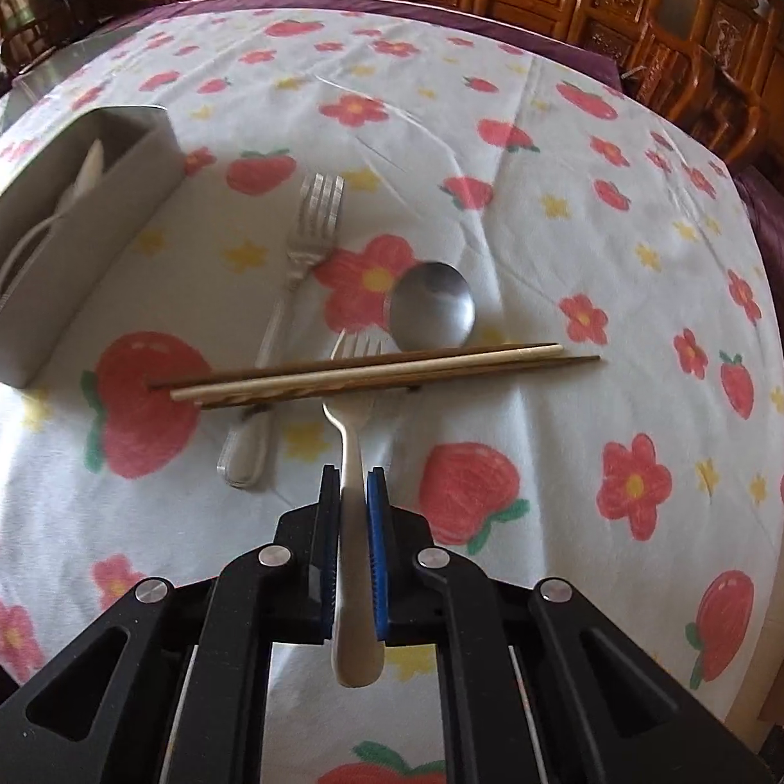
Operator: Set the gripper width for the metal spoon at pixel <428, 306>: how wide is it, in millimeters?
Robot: 44 millimeters.
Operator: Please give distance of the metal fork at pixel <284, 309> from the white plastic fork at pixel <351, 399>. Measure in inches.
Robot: 2.4 inches.
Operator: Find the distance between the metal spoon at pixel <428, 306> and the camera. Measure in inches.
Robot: 7.3 inches.
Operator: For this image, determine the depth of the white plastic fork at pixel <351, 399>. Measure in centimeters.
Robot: 17.9 centimeters.
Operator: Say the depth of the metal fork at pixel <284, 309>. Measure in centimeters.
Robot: 20.0 centimeters.
